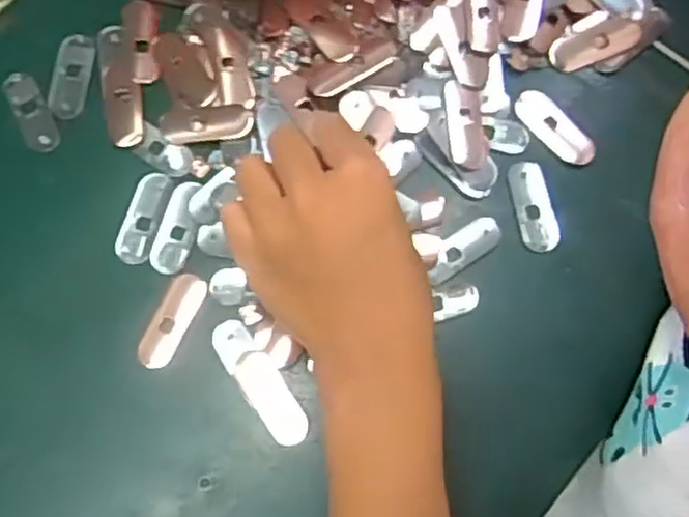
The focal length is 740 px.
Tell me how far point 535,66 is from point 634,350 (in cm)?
16.4

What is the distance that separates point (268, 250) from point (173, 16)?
178mm

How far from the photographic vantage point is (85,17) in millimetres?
416

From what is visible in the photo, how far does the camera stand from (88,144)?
40.1cm

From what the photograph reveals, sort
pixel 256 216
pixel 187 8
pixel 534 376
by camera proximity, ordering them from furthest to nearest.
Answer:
pixel 187 8 → pixel 534 376 → pixel 256 216

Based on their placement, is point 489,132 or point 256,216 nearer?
point 256,216

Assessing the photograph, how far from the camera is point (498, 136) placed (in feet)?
1.303

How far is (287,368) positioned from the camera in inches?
14.60

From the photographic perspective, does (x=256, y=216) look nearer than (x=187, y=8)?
Yes

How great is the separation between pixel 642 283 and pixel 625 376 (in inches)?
1.96

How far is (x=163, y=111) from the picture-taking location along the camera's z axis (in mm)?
404

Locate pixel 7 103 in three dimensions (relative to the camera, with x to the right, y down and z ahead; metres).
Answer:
(-0.183, -0.085, 0.402)

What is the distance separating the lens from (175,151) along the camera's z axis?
1.295ft

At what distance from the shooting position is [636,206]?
0.393 m

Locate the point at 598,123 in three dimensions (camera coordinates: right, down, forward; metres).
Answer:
(0.138, -0.073, 0.406)

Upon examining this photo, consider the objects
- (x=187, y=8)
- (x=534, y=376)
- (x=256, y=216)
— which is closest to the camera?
(x=256, y=216)

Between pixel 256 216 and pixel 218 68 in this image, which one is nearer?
pixel 256 216

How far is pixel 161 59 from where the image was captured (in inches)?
16.21

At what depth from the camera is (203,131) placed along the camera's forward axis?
0.399 meters

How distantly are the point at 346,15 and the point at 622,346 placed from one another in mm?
231

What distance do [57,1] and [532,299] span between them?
310 mm

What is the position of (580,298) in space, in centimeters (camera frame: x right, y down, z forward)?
(12.2, 2.1, 38.5)
